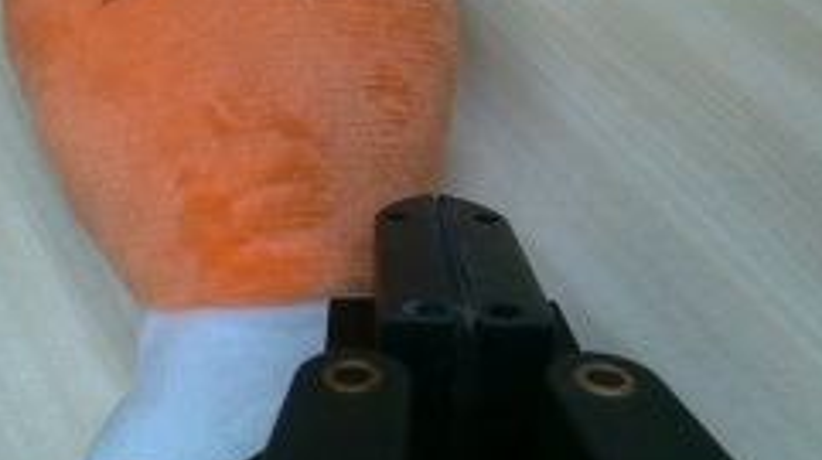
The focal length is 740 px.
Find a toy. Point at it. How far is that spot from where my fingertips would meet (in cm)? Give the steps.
Where the fingertips would meet: pixel (418, 257), depth ≈ 11.2 cm
Toy: pixel (237, 49), depth ≈ 10.1 cm
Ahead = object depth − fingertip depth = 10.1 − 11.2 = -1.1 cm
Right of the fingertips ≈ -2.6 cm
Down from the fingertips ≈ -2.9 cm
Straight-line distance = √(ahead² + right² + down²) = √((-1.1)² + (-2.6)² + (-2.9)²) = 4.0 cm
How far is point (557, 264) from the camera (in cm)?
13.1
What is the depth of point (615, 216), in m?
0.13
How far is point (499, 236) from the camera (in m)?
0.09
